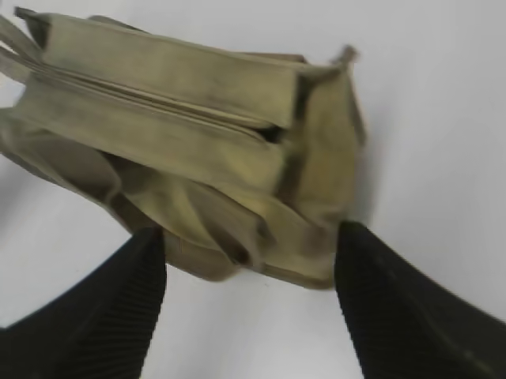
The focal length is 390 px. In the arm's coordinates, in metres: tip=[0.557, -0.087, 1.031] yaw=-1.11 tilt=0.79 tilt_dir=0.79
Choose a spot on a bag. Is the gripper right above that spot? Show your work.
Bag: pixel (175, 134)
Going straight down, the gripper lands at: (331, 281)
Gap right in the picture ≈ -0.075 m
Gap up in the picture ≈ 0.087 m
Picture right, in the arm's axes = (cos(yaw), sin(yaw)) = (cos(-1.11), sin(-1.11)) = (0.445, -0.896)
Picture up, in the arm's axes = (-sin(yaw), cos(yaw)) = (0.896, 0.445)
Move = gap right × picture right + gap up × picture up = -0.075 × (0.445, -0.896) + 0.087 × (0.896, 0.445) = (0.045, 0.106) m
Target = tip + move = (0.557, -0.087) + (0.045, 0.106) = (0.602, 0.019) m
Distance to move = √(0.045² + 0.106²) = 0.115 m
Lined up (within 0.02 m)? 0.115 ≥ 0.02, so no
